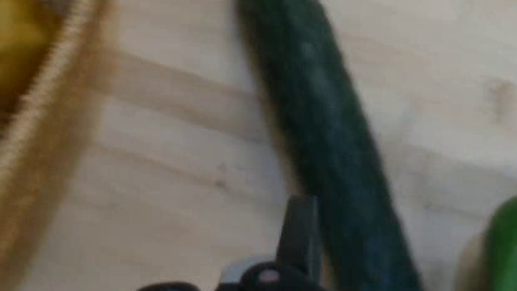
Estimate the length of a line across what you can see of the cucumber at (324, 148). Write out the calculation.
Actual size: about 3.6 cm
Endpoints: (292, 160), (370, 132)
Apparent size = sqrt((370 - 292)^2 + (160 - 132)^2) = 83 px
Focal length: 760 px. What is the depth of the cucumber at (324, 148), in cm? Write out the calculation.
Depth = focal length * actual size / apparent size = 760 * 3.6 / 83 = 33.0 cm
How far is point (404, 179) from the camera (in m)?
0.35
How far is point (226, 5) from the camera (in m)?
0.39
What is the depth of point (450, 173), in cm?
35.4
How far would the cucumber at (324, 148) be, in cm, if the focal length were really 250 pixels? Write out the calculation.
Depth = focal length * actual size / apparent size = 250 * 3.6 / 83 = 10.8 cm
